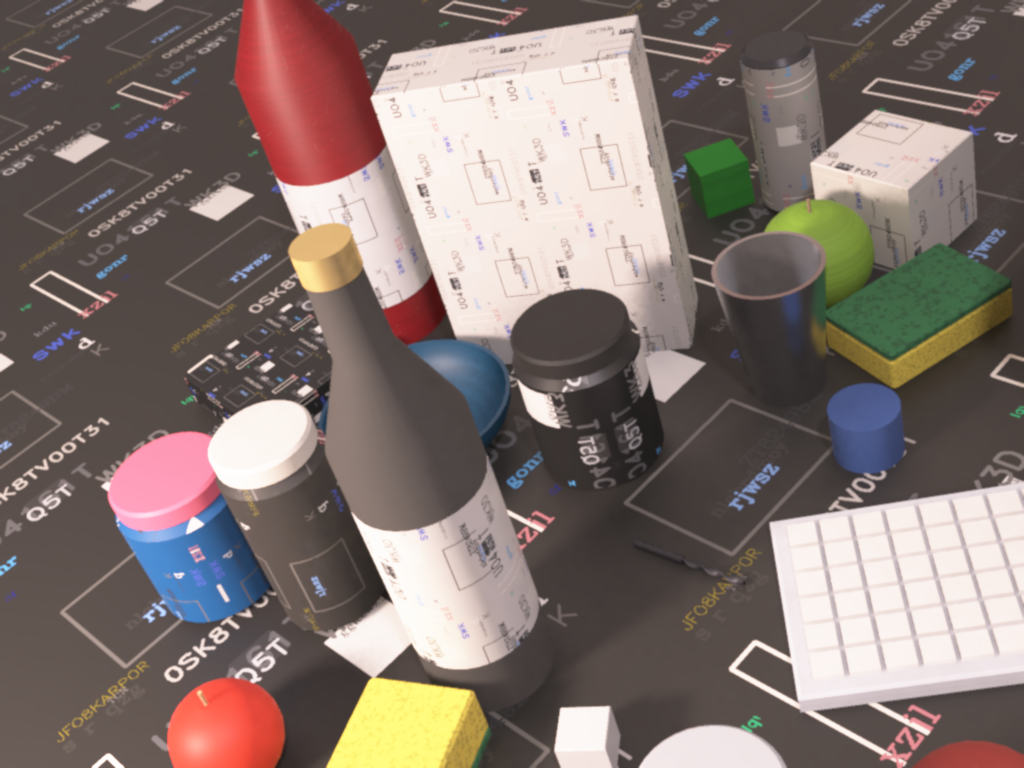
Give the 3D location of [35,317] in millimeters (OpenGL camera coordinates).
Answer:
(-433, 60, -1252)

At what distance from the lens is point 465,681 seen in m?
0.76

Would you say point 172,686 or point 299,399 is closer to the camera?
point 172,686

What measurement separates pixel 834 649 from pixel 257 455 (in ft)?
1.10

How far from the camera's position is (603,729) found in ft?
2.35

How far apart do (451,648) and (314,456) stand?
0.14 meters

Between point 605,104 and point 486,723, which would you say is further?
point 605,104

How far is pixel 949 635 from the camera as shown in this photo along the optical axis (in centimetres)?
71.9

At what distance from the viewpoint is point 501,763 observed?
2.462 feet

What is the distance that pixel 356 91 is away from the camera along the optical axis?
3.139 ft

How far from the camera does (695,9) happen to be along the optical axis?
1.39 metres

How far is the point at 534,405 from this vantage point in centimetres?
86.1

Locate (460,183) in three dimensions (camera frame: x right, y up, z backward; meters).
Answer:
(-0.034, 0.134, -0.920)

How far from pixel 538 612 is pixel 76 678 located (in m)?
0.32

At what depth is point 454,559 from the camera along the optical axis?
27.71 inches

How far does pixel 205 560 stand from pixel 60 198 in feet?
2.32

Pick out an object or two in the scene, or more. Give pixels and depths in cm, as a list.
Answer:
- can [783,114]: 101.3 cm
- box [540,178]: 90.7 cm

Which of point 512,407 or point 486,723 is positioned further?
point 512,407
